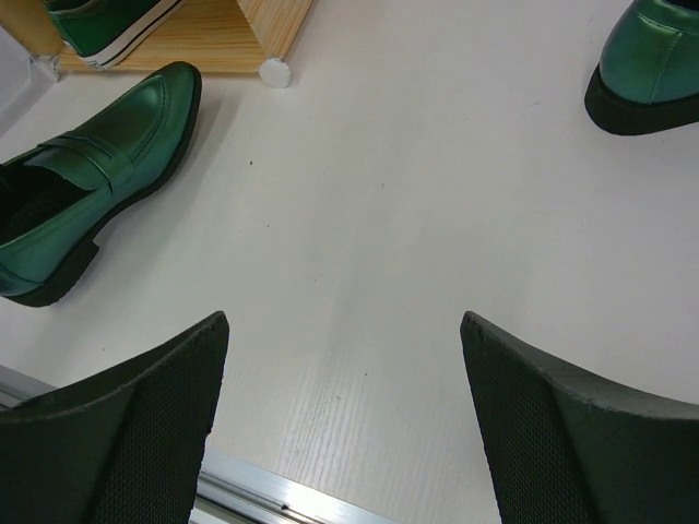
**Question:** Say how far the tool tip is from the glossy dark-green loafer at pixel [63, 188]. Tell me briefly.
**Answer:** The fingertips are 37.4 cm from the glossy dark-green loafer at pixel [63, 188].

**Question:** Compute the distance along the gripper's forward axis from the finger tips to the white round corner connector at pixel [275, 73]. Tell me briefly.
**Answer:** 40.4 cm in the pointing direction.

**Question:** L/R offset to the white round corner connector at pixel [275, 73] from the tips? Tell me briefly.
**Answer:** 7.8 cm left, roughly.

